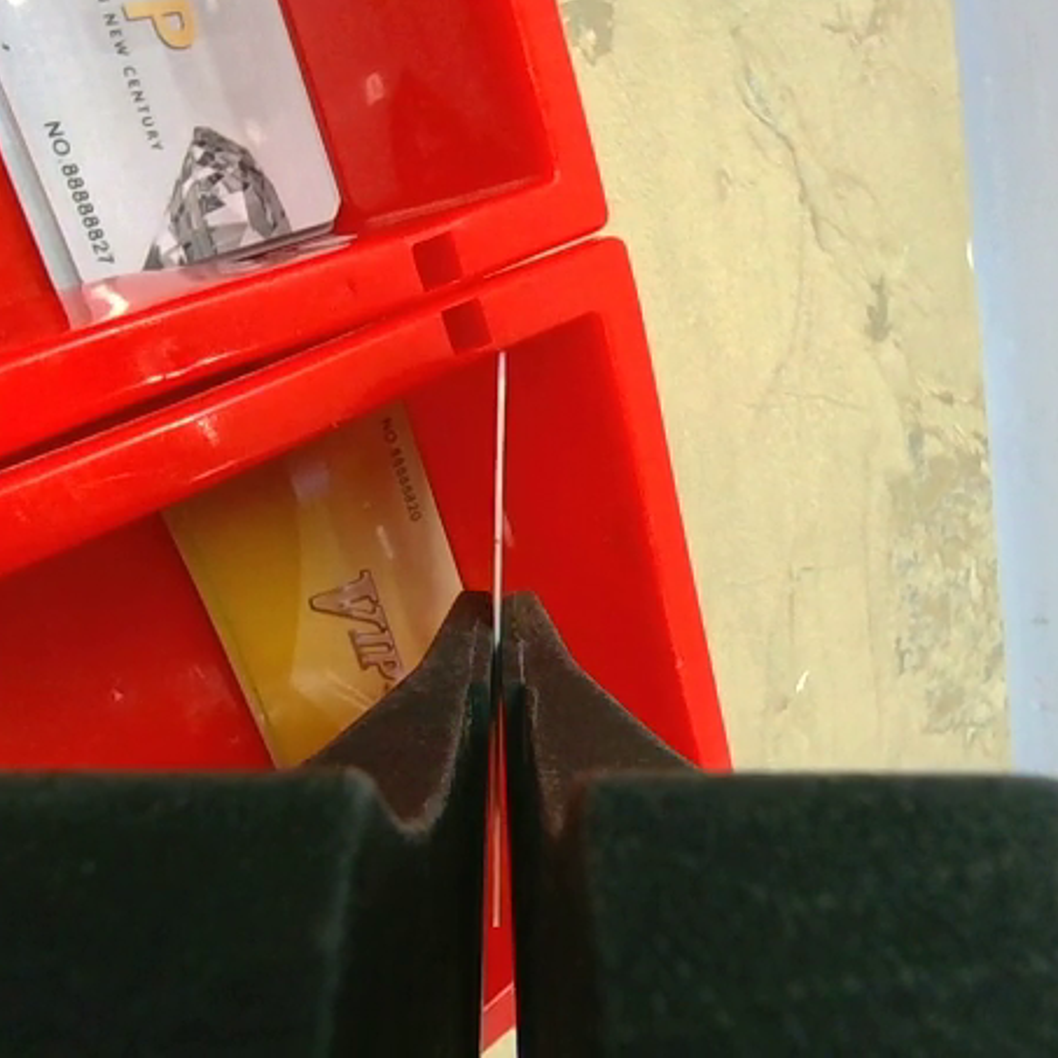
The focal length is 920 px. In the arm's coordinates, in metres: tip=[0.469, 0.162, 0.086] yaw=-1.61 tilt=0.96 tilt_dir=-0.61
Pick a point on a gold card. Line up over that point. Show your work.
Gold card: pixel (318, 557)
Spot straight below the gripper: (327, 553)
Gap right in the picture ~ -0.002 m
Gap up in the picture ~ 0.000 m
Picture right, in the arm's axes = (cos(yaw), sin(yaw)) = (cos(-1.61), sin(-1.61)) = (-0.039, -0.999)
Picture up, in the arm's axes = (-sin(yaw), cos(yaw)) = (0.999, -0.039)
Move = gap right * picture right + gap up * picture up = -0.002 * (-0.039, -0.999) + 0.000 * (0.999, -0.039) = (0.000, 0.002) m
Goal = tip + move = (0.469, 0.162) + (0.000, 0.002) = (0.469, 0.164) m
Length of the move = sqrt(0.000**2 + 0.002**2) = 0.002 m
Lined up already (within 0.02 m)? 0.002 < 0.02, so yes
